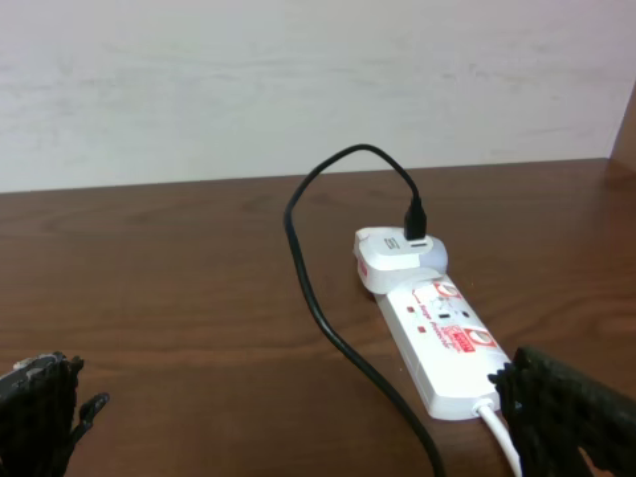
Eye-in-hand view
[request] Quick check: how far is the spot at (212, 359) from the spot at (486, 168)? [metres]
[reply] The distance separating the spot at (212, 359) and the spot at (486, 168) is roughly 0.509 m.
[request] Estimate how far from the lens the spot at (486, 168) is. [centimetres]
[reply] The spot at (486, 168) appears at a camera distance of 65.7 cm.
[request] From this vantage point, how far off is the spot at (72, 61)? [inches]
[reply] The spot at (72, 61) lies at roughly 19.6 in from the camera.
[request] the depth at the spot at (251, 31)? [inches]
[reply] The range from the camera to the spot at (251, 31) is 20.5 in.
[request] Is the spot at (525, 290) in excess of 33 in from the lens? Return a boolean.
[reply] False
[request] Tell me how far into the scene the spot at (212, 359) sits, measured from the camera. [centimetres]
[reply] Measured from the camera, the spot at (212, 359) is 31.9 cm away.
